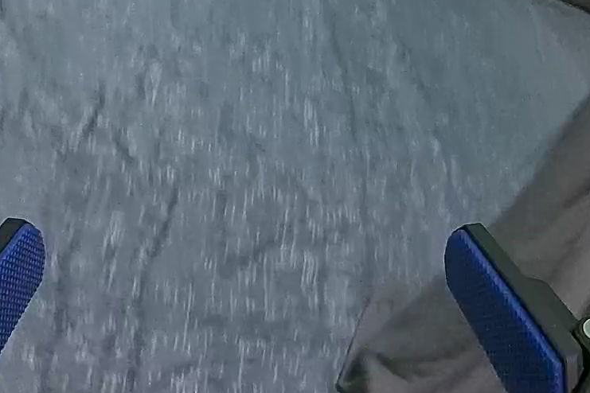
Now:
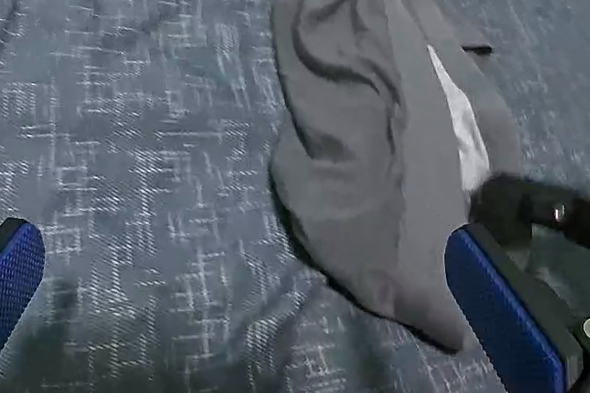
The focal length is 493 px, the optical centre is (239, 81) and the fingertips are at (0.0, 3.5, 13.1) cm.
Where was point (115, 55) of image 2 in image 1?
[233, 271]
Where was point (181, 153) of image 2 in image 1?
[268, 344]
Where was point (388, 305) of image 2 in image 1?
out of view
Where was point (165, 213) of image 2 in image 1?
[252, 383]
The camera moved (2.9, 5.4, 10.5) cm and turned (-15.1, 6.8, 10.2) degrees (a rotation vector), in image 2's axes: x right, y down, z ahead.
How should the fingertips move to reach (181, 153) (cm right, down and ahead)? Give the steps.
Match in image 1: (268, 344)
Lens distortion: too large to triangulate
Depth ≈ 19.1 cm
Right of the camera = (x − centre x) × depth / focal length = (181 − 239) × 19.1 / 493 = -2.2 cm
Down from the camera = (y − centre y) × depth / focal length = (153 − 81) × 19.1 / 493 = 2.8 cm
Offset = (right, down, depth) − fingertips = (-2.2, 2.8, 19.1) − (0.0, 3.5, 13.1) = (-2.2, -0.7, 6.0) cm
Would the fingertips close on that exact spot? no
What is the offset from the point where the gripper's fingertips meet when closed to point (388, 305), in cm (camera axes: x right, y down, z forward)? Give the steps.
Match in image 1: out of view, so can't triangulate
Depth ≈ 16.9 cm
Right of the camera ≈ 5.7 cm
Down from the camera ≈ 8.6 cm
Offset = (right, down, depth) − fingertips = (5.7, 8.6, 16.9) − (0.0, 3.5, 13.1) = (5.7, 5.1, 3.8) cm
Would the fingertips close on that exact spot? no
